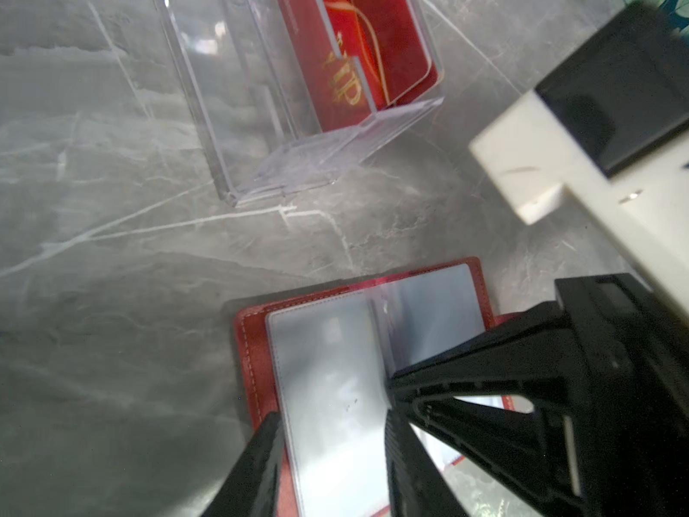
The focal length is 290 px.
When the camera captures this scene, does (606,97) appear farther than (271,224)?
No

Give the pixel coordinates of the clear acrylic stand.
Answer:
(253, 147)

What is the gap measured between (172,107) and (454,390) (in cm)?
17.7

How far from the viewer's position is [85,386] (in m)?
0.107

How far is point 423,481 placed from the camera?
2.68 inches

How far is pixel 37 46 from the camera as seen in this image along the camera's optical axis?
119 mm

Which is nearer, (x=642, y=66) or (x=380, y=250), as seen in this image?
(x=642, y=66)

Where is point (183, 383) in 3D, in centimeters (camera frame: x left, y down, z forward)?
(6.8, 4.9, 12.0)

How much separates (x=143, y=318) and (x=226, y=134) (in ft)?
0.292

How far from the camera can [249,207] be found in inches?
5.67

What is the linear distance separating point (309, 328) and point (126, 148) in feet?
0.369

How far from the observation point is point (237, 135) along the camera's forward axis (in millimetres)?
147

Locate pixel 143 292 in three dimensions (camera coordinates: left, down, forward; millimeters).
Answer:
(84, 13, 119)

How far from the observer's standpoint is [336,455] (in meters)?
0.141

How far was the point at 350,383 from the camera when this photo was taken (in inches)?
5.88

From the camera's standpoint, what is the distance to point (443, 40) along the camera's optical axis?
236 mm

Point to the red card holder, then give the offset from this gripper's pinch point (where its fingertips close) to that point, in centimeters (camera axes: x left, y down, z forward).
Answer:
(248, 353), offset (4.2, -1.1, 3.7)

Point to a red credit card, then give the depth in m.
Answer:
[355,58], 0.120 m

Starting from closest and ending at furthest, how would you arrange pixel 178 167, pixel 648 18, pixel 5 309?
pixel 648 18 < pixel 5 309 < pixel 178 167

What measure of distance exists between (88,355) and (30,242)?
0.149ft
